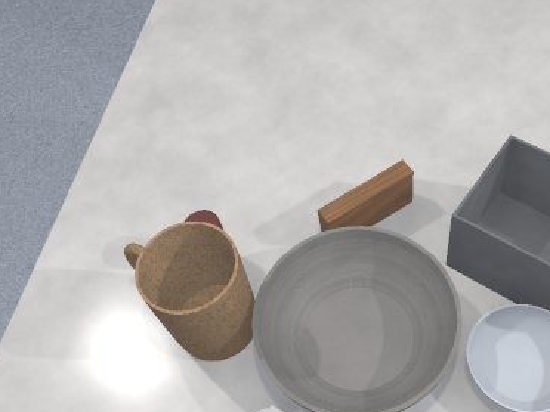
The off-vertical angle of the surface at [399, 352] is 90°.
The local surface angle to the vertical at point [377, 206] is 0°.
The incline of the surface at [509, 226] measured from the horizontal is 0°.
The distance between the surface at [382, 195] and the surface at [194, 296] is 0.199 m.
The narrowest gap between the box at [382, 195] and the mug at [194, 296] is 0.086 m.
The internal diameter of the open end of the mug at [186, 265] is 0.078 m.
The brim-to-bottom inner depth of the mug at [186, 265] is 0.105 m.
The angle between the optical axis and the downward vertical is 35°.
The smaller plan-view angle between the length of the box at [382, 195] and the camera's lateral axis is 31°.
